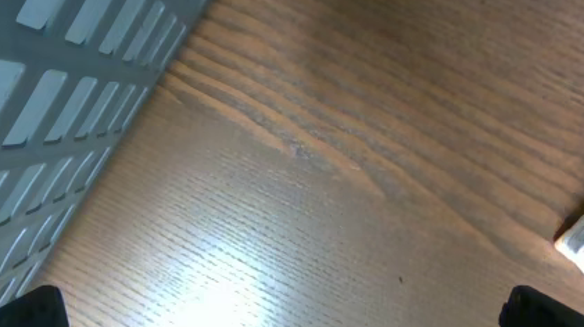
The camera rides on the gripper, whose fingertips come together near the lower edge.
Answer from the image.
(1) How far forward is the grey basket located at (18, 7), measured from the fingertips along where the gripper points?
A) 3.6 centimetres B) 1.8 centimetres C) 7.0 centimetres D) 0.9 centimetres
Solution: A
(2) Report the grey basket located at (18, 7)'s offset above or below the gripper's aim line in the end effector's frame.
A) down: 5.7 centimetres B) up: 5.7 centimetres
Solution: B
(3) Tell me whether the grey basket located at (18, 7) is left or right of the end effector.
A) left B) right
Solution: A
